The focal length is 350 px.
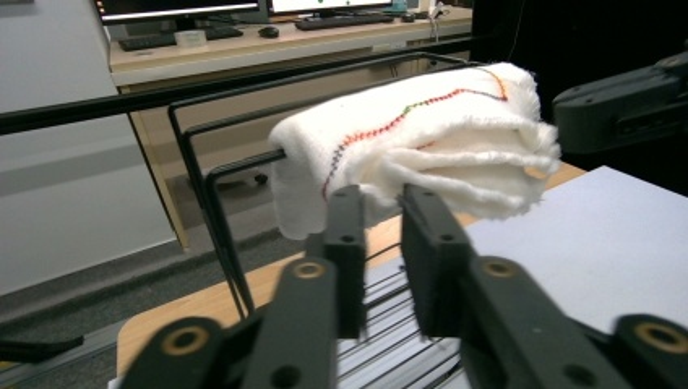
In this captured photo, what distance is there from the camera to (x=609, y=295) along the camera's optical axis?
0.398 meters

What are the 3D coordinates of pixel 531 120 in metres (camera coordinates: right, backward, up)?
(0.091, -0.170, 0.036)

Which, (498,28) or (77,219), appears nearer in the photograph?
(77,219)

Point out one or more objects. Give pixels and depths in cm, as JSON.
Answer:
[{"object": "cloth", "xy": [422, 135], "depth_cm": 13.7}]

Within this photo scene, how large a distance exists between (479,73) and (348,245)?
5.44 inches

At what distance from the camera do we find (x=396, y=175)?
12.7 cm

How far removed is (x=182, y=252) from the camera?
1420 millimetres

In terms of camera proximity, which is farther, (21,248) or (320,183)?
(21,248)

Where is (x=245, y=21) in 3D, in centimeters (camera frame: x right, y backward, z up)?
(-43.8, -155.5, 76.8)

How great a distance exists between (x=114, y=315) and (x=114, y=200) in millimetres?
389

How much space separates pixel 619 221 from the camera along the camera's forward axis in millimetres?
509

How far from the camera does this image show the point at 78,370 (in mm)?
1030

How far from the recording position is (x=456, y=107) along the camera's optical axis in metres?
0.155

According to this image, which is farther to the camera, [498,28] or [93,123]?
[498,28]

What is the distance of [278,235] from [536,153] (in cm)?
139.4

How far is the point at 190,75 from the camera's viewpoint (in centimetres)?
113.4

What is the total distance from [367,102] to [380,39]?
139.7 centimetres

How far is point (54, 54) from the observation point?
0.954 metres
